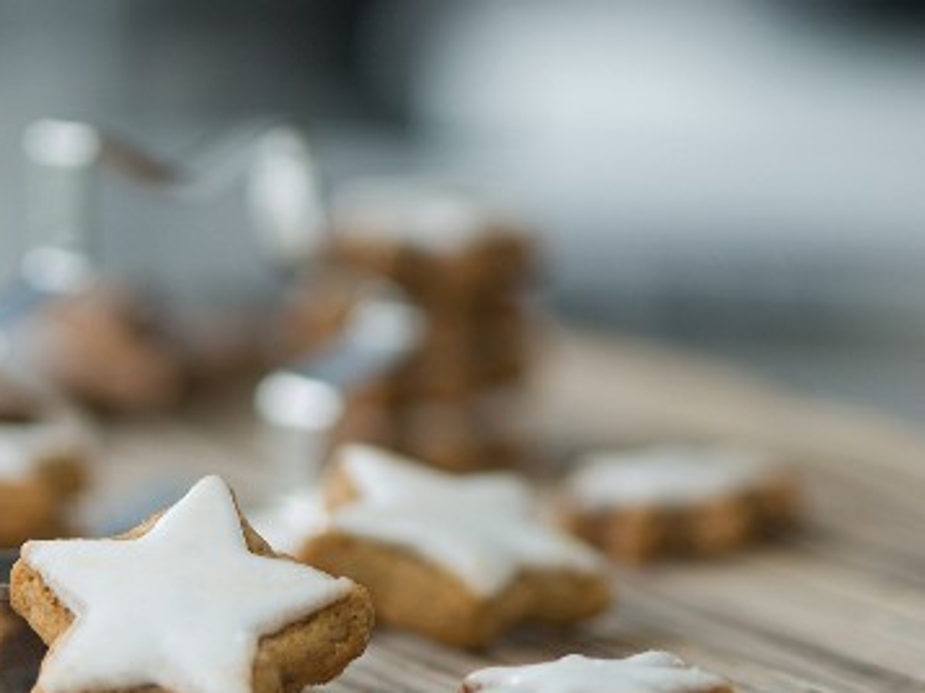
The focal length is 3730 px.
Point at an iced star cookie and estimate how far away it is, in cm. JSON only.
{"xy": [182, 632], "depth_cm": 46.0}
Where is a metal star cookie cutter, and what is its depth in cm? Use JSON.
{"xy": [76, 218], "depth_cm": 60.1}
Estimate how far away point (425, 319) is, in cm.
63.1
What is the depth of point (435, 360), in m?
0.632
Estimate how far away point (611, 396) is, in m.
0.713
